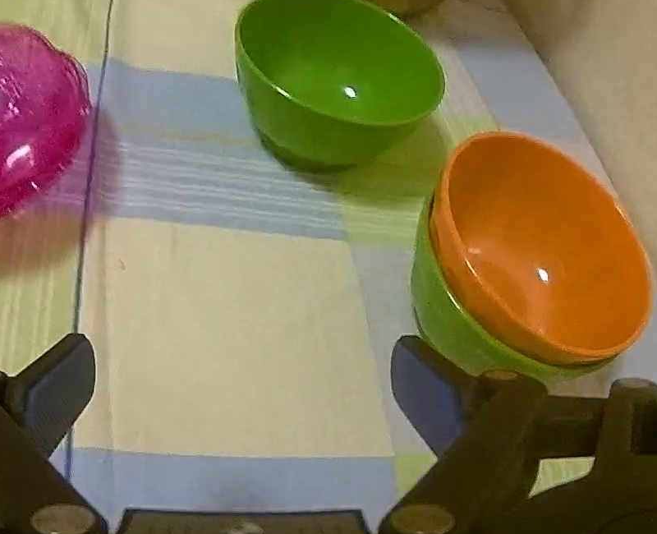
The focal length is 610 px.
> Compute the depth of the green bowl near (457, 325) in camera coordinates. (in centimeters) A rough figure will do.
31
> How far does the camera sit from the spot at (87, 421)? (in centimeters) A rough figure will do.
29
> How far apart are the checked cloth near (227, 317) and the orange bowl near (547, 251) in real space, point to point? (in centimeters) A rough figure will do.
22
> Which is further off, the spot at (219, 118) or the checked cloth near (227, 317)?
spot at (219, 118)
